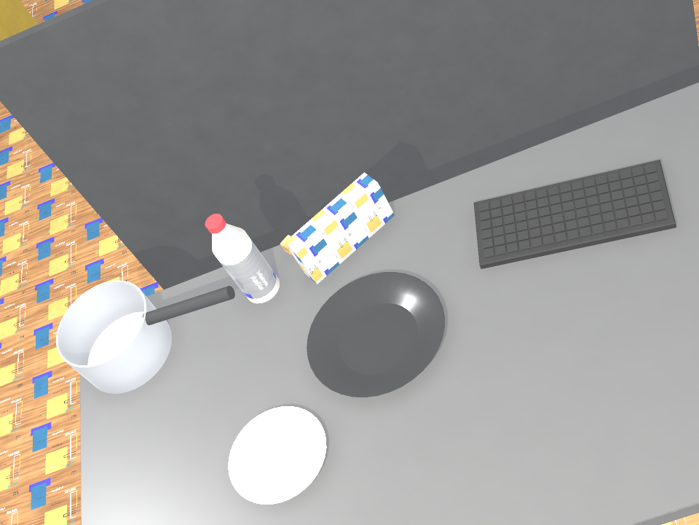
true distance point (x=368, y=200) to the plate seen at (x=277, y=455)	0.4 m
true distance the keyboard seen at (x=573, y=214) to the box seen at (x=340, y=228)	0.4 m
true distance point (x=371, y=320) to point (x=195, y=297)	0.3 m
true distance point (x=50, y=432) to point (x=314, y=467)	1.5 m
